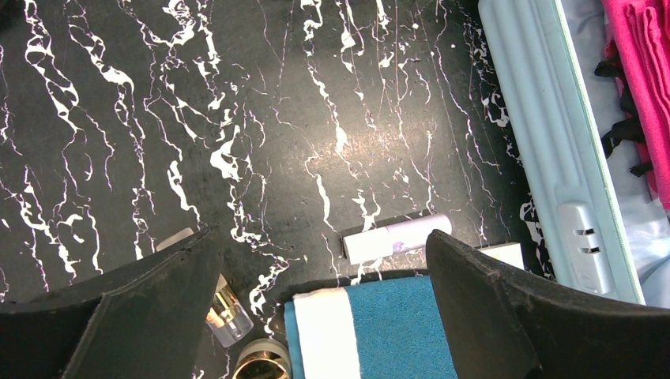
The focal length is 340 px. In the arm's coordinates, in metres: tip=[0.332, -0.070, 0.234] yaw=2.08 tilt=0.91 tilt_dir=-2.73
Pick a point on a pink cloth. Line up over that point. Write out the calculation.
Pink cloth: pixel (636, 16)
Spot straight below the gripper: (300, 214)
Error right in the image: about 0.324 m
Error up in the image: about 0.196 m
Image right, in the arm's axes = (cos(yaw), sin(yaw)) = (cos(2.08), sin(2.08)) = (-0.487, 0.873)
Image up, in the arm's axes = (-sin(yaw), cos(yaw)) = (-0.873, -0.487)
Move = error right * image right + error up * image up = 0.324 * (-0.487, 0.873) + 0.196 * (-0.873, -0.487) = (-0.329, 0.187) m
New position = tip + move = (0.332, -0.070) + (-0.329, 0.187) = (0.003, 0.117) m
Distance to move = sqrt((-0.329)^2 + 0.187^2) = 0.378 m
Lined up already (within 0.02 m)? 0.378 >= 0.02, so no
